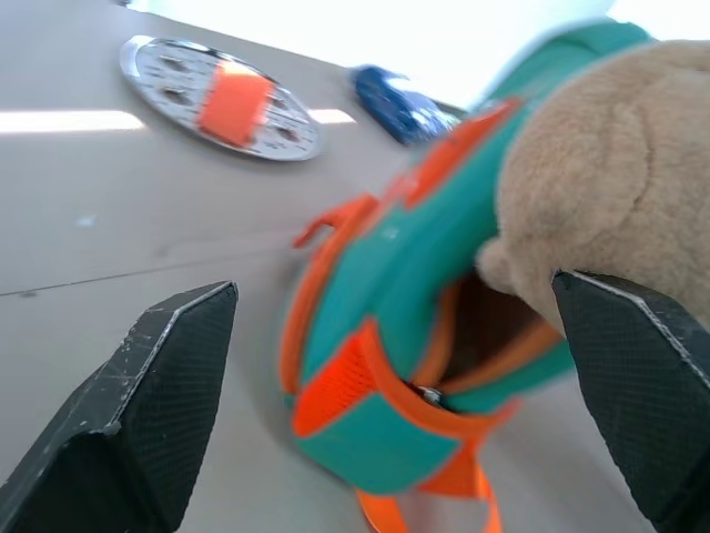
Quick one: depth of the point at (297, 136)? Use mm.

Looks like 549 mm.

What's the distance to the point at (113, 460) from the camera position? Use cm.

Roughly 5.8 cm from the viewpoint.

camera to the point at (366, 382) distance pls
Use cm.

19.3 cm.

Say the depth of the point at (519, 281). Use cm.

About 11.3 cm from the camera.

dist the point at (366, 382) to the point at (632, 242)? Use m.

My estimate is 0.128 m.

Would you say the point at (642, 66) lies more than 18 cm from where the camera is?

no

